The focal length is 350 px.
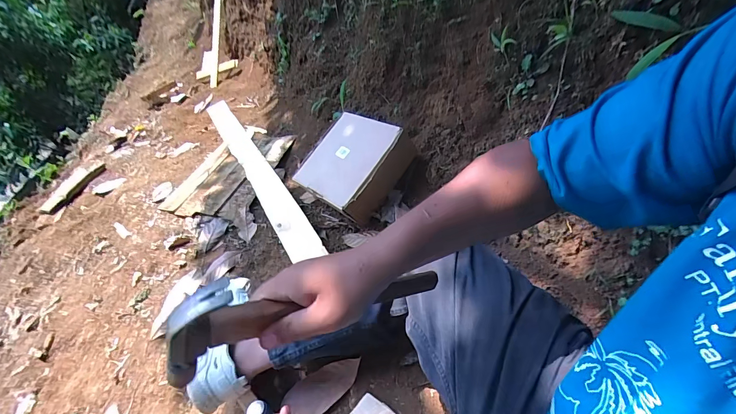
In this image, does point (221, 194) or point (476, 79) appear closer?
point (476, 79)

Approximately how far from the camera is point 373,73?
105.6cm

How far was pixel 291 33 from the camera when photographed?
4.918ft

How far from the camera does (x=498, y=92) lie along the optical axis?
756 millimetres

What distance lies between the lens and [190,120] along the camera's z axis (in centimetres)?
173.8

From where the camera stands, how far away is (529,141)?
14.69 inches

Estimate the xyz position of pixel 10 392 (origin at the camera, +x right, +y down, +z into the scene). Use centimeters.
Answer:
(-83.6, 43.4, 82.0)

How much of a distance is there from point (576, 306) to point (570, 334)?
0.207 m

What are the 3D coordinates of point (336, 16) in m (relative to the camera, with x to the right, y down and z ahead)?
(-0.127, -0.763, 1.403)

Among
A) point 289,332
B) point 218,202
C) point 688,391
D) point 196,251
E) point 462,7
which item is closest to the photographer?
point 688,391

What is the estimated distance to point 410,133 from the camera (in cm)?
100.6

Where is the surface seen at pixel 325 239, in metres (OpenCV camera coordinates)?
(-0.113, 0.085, 0.925)

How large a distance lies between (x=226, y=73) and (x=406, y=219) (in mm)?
1998

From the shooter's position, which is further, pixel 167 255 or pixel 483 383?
pixel 167 255

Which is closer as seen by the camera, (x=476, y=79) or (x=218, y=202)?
(x=476, y=79)

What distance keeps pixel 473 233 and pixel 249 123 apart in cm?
136.6

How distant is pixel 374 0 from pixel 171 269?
99.4 cm

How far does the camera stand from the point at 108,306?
0.919m

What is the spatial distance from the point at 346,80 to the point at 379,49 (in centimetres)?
16.8

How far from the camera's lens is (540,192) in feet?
1.155

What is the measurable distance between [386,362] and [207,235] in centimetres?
67.1

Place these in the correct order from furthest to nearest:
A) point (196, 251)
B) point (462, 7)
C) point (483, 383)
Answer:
point (196, 251) > point (462, 7) > point (483, 383)

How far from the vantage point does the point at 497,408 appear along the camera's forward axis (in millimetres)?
408
